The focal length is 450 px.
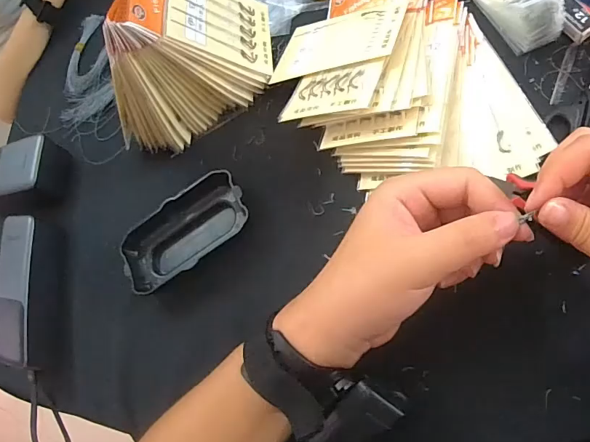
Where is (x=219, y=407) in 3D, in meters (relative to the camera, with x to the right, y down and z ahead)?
(-0.050, 0.103, 0.237)

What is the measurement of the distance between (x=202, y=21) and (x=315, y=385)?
0.803ft

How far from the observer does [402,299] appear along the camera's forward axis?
211 millimetres

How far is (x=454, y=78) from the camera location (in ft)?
0.949

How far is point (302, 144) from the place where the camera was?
0.335m

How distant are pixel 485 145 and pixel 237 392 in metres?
0.221

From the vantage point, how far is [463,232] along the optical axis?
195 millimetres

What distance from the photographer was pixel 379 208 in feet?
0.758

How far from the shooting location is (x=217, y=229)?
1.100 ft

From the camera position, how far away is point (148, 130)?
1.114 feet

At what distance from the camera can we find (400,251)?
0.678 ft

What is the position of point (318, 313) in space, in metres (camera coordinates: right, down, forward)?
(0.010, 0.046, 0.224)

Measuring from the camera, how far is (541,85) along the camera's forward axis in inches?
11.50

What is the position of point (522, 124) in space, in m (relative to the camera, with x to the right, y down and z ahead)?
(0.158, -0.068, 0.280)
